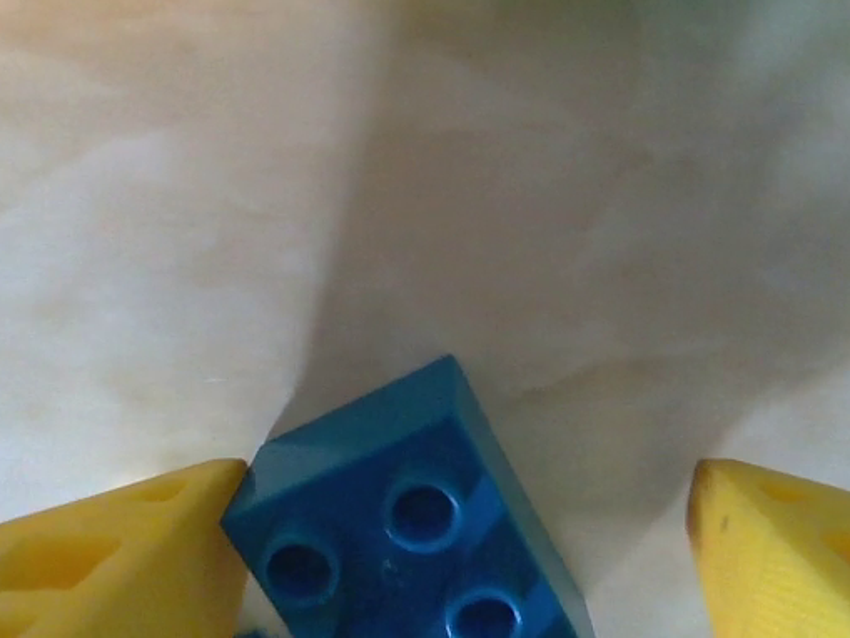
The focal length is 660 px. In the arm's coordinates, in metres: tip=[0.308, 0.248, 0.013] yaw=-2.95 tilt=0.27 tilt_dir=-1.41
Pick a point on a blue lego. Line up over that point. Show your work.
Blue lego: at (381, 521)
Where the gripper would land: (474, 492)
Offset right in the picture ~ -0.011 m
Offset up in the picture ~ 0.005 m, after correcting for the viewing angle (in raw pixels, the point is below the landing spot)
Picture right, in the arm's axes = (cos(yaw), sin(yaw)) = (cos(-2.95), sin(-2.95)) = (-0.982, -0.190)
Picture up, in the arm's axes = (-sin(yaw), cos(yaw)) = (0.190, -0.982)
Move = offset right * picture right + offset up * picture up = -0.011 * (-0.982, -0.190) + 0.005 * (0.190, -0.982) = (0.012, -0.003) m
Goal = tip + move = (0.308, 0.248) + (0.012, -0.003) = (0.320, 0.245) m
Length of the move = sqrt(0.012**2 + (-0.003)**2) = 0.012 m
Lined up before the move (within 0.02 m)? 0.012 < 0.02, so yes
